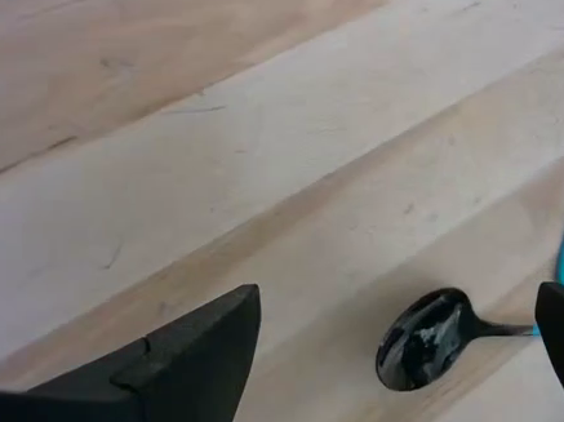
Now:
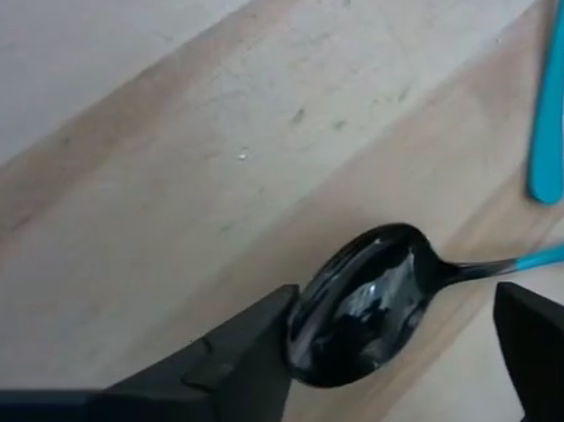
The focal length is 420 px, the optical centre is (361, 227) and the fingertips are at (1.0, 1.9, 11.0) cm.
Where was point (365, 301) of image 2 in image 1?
[427, 335]
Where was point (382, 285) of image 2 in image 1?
[437, 327]
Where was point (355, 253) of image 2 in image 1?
[428, 303]
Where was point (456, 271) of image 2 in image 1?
[486, 328]
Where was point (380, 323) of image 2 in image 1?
[433, 352]
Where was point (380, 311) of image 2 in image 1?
[433, 345]
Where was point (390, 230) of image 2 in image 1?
[448, 291]
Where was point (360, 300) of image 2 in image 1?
[424, 333]
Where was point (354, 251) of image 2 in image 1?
[427, 301]
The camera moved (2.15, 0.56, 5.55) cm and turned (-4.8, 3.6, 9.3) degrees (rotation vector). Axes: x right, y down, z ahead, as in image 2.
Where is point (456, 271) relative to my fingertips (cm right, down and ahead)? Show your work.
Match in image 1: (486, 328)
Lens distortion: small, but the point shifts too little to triangulate reliably
Estimated depth ≈ 13.8 cm
Right of the camera = (x - centre x) × depth / focal length = (456 - 361) × 13.8 / 420 = 3.1 cm
Down from the camera = (y - centre y) × depth / focal length = (271 - 227) × 13.8 / 420 = 1.4 cm
Offset = (right, down, depth) - fingertips = (3.1, 1.4, 13.8) - (1.0, 1.9, 11.0) = (2.1, -0.5, 2.8) cm
Would the fingertips close on that exact spot? no
